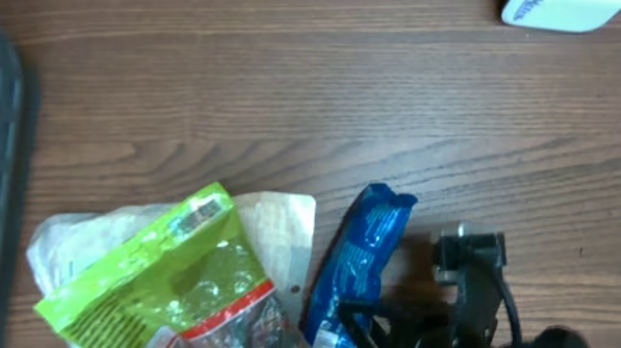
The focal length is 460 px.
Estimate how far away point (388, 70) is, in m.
0.387
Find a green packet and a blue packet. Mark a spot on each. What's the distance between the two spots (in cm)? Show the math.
Green packet: pixel (170, 305), depth ≈ 30.8 cm
Blue packet: pixel (377, 218), depth ≈ 34.2 cm
Offset across the image ≈ 15.3 cm
Depth offset = 34.2 - 30.8 = 3.4 cm
Straight-line distance = √(offset across the image² + depth offset²) = √(15.3² + 3.4²) = 15.7 cm
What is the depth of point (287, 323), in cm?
33.4
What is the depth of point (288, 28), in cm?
38.1
